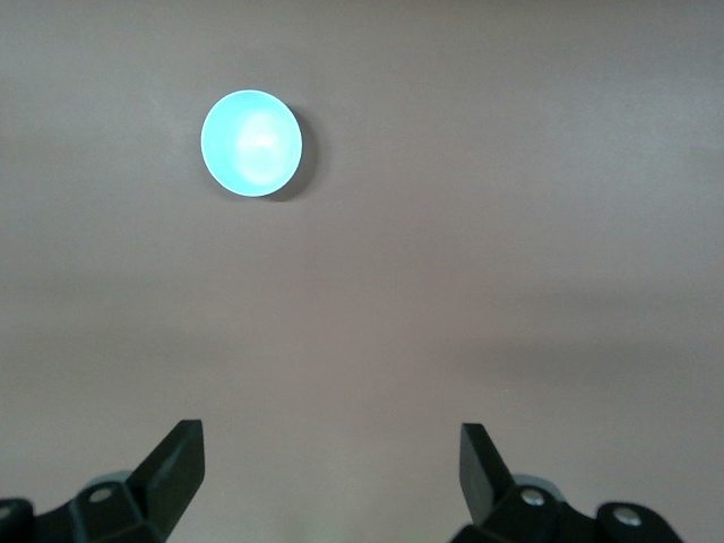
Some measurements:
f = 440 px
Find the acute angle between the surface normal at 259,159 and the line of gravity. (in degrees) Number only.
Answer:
0
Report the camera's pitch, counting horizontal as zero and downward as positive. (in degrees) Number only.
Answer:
79
